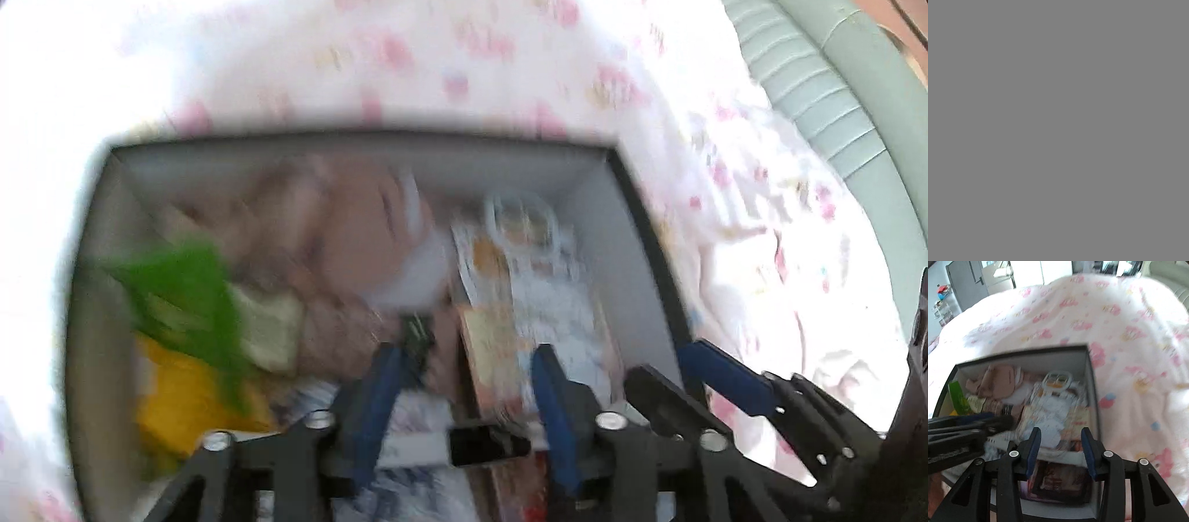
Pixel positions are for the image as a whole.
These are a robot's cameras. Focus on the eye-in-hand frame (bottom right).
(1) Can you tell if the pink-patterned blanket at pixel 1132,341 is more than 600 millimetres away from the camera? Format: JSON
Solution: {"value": false}
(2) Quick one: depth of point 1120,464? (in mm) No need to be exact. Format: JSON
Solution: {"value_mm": 59}
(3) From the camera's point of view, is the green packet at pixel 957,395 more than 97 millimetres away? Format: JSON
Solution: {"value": true}
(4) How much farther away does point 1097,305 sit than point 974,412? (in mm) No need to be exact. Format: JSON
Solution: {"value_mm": 247}
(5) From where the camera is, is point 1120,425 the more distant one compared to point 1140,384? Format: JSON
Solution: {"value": false}
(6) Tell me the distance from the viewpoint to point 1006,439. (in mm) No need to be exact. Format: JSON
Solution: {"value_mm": 169}
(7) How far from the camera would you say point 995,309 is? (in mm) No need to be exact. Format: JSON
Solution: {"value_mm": 564}
